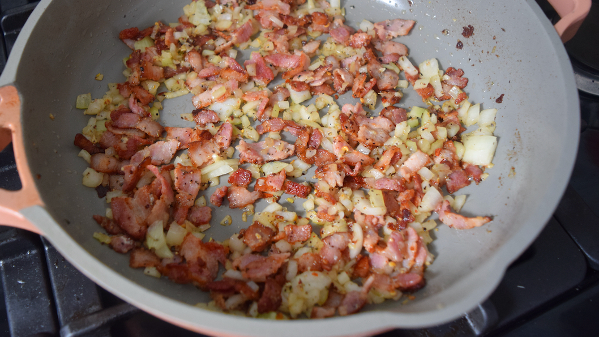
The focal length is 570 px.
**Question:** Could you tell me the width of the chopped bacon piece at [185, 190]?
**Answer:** ~0.013 m.

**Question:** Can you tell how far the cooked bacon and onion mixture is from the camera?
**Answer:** ~0.331 m.

